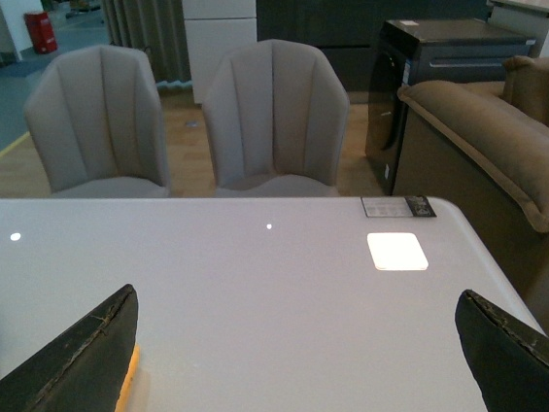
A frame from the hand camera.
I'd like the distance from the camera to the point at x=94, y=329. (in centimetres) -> 8cm
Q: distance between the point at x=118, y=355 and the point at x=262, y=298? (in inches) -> 20in
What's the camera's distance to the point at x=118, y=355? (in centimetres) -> 9cm
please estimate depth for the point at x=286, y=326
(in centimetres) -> 55cm
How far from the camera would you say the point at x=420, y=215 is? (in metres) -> 0.79m
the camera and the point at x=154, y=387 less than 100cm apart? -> Yes
